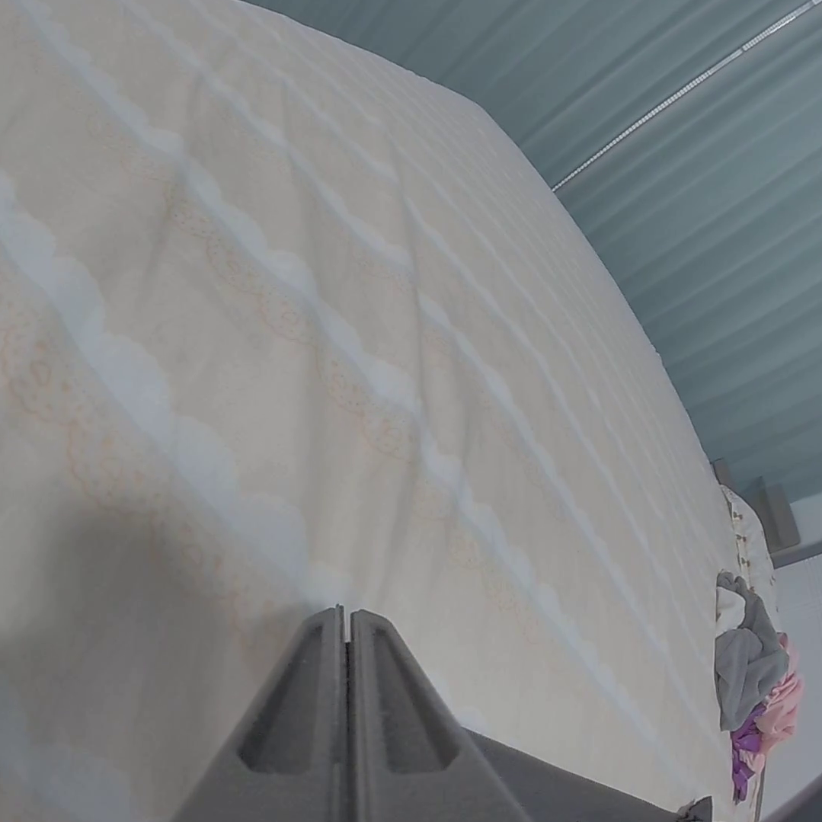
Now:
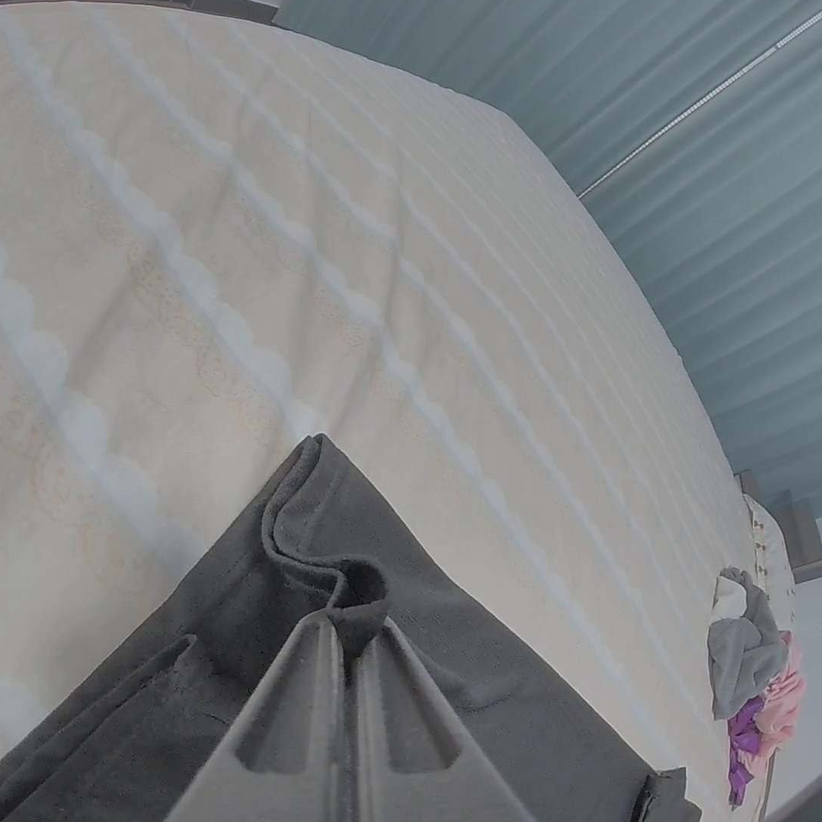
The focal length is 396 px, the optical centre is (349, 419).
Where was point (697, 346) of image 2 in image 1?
[670, 340]
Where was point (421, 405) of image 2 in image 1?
[470, 514]
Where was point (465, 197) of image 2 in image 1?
[466, 202]
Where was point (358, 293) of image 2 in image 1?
[379, 360]
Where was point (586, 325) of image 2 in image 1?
[593, 344]
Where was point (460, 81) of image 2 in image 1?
[426, 71]
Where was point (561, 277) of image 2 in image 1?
[564, 290]
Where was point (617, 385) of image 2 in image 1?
[626, 408]
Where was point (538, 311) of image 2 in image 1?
[557, 339]
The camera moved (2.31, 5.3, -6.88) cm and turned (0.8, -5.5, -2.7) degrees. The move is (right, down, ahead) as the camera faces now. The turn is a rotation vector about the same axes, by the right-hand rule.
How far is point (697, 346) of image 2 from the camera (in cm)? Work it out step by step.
In image 1: (670, 340)
Lens distortion: too large to triangulate
Depth by eye: about 115.3 cm
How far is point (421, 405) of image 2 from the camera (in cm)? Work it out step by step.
In image 1: (470, 514)
Lens distortion: small
Corrected for the turn = (470, 514) rotated by (-0.8, 5.5, 2.7) degrees = (508, 530)
Shift in y = 530 - 405 = 125 px
Pixels from centre = 530 - 419 = 111 px
Depth = (focal length * move down - pixels from centre * move ahead) / shift = (396 * 5.3 - 111 * (-6.88)) / 125 = (2098.8 - (-763.68)) / 125 = 2862.48 / 125 = 22.9 cm
